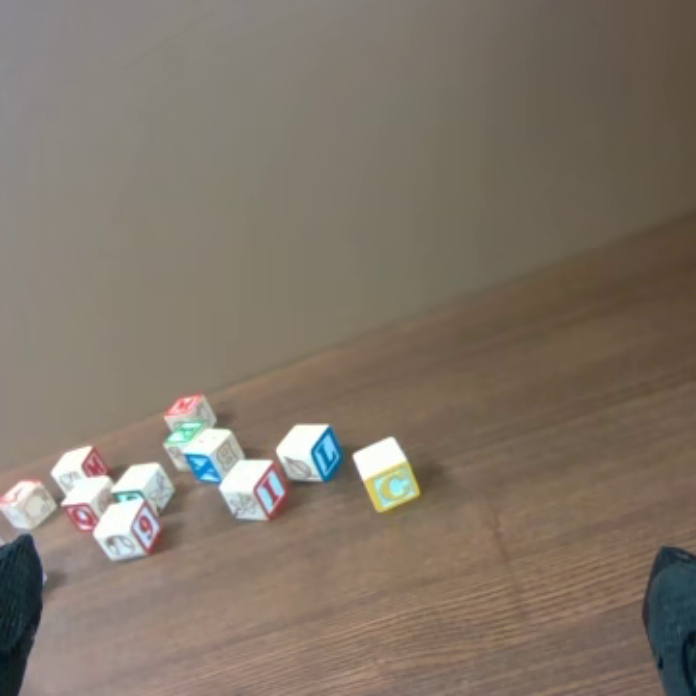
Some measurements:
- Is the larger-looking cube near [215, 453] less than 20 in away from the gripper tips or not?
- yes
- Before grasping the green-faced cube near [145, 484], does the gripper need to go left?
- yes
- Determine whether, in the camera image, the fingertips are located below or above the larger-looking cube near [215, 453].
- below
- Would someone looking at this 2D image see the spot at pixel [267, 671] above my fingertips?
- no
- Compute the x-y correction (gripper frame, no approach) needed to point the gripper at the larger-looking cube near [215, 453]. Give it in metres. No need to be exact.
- 0.10 m left, 0.20 m down
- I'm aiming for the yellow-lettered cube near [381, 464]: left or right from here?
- right
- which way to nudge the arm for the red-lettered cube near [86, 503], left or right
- left
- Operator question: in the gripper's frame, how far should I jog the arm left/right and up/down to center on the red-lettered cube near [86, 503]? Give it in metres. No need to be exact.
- 0.20 m left, 0.24 m down
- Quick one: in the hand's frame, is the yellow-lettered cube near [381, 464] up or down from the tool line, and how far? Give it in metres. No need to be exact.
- 0.15 m down
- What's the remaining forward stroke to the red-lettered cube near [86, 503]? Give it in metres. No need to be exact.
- approximately 0.32 m
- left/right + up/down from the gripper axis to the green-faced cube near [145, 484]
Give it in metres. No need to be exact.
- 0.15 m left, 0.22 m down
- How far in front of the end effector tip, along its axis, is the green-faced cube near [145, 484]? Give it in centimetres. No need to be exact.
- approximately 32 cm
